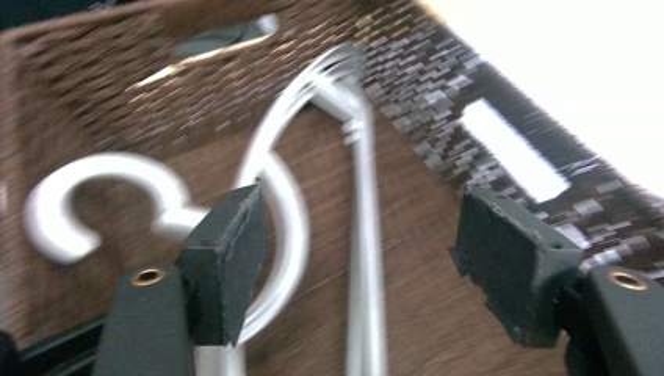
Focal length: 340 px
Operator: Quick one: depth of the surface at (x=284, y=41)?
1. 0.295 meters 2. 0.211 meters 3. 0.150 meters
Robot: 1
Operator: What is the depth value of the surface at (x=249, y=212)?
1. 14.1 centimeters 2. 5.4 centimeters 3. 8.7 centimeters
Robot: 3
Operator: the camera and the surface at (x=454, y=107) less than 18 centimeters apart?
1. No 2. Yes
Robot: 1
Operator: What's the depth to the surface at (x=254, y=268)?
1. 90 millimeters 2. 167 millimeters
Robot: 1
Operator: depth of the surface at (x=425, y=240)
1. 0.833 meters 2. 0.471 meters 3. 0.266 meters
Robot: 3
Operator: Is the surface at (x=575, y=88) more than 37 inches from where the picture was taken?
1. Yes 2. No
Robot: 2
